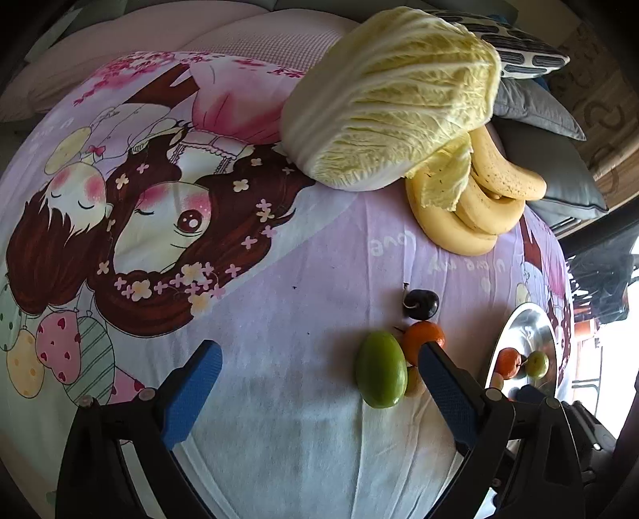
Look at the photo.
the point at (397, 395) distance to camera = 147 mm.
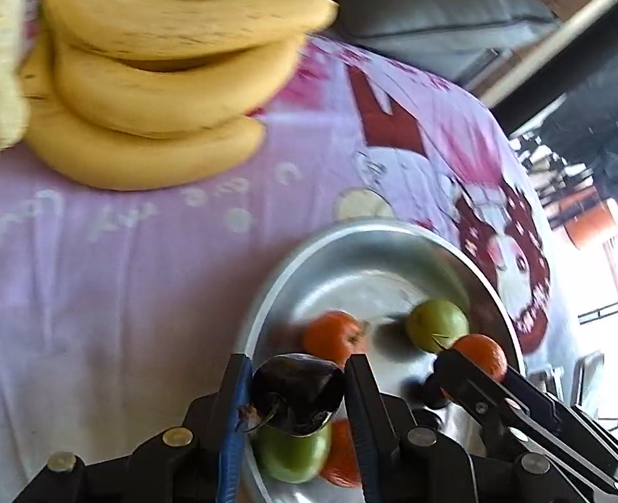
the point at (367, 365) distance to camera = 113 mm.
